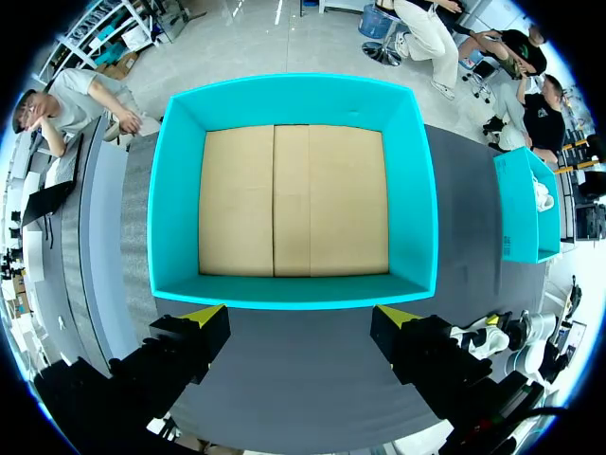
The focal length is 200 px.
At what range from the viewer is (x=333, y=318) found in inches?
13.60

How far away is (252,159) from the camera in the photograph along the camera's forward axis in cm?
34.1

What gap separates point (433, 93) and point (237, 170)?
70.57 inches

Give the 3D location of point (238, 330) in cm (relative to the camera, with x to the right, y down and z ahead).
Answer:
(-12.4, 19.1, 34.4)

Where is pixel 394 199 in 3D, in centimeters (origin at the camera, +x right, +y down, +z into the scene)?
(16.2, -5.7, 31.9)

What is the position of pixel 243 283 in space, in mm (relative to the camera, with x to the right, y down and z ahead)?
(-88, 78, 289)

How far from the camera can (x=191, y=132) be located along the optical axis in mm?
287

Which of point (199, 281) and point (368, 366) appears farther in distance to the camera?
point (368, 366)

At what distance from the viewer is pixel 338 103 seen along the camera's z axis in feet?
0.89

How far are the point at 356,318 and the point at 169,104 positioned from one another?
1.606 ft

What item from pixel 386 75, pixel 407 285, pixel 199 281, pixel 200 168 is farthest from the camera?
pixel 386 75

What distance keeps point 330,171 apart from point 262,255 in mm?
191

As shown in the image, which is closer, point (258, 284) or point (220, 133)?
point (258, 284)

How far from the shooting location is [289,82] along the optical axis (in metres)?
0.22

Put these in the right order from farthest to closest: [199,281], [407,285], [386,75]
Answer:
[386,75], [199,281], [407,285]

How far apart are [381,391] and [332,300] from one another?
372 millimetres

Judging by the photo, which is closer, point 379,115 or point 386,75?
point 379,115

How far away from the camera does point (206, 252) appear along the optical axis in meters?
0.34

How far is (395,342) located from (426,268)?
0.19m

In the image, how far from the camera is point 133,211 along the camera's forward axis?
349 millimetres

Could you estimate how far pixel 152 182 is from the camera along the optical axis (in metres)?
0.21

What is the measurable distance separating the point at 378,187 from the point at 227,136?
1.003 feet

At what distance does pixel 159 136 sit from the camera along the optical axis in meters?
0.21
